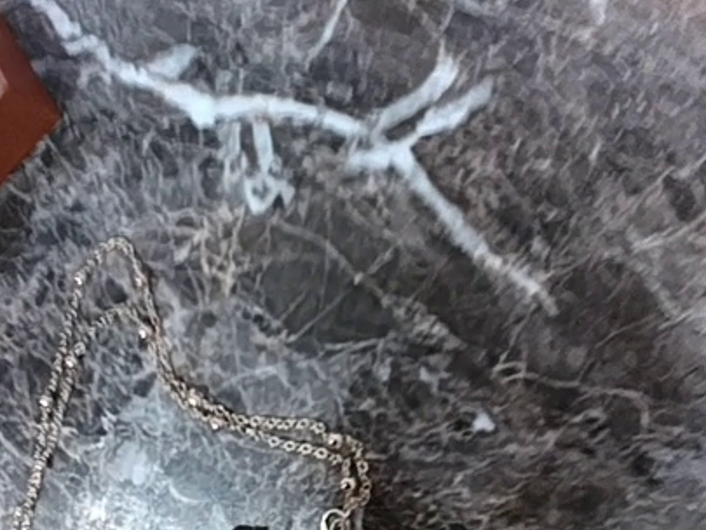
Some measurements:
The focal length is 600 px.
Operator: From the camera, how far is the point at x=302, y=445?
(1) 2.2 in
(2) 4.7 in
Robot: 2
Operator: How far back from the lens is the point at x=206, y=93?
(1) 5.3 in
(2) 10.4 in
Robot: 1
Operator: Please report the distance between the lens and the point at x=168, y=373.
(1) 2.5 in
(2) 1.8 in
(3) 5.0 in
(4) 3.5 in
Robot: 3
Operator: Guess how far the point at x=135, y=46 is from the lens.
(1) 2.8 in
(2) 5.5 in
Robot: 2
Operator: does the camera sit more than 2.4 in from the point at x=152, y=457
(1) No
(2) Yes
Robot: 2
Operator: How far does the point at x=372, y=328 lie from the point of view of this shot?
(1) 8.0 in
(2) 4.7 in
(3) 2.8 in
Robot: 2
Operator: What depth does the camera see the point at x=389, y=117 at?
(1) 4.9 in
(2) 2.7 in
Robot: 1
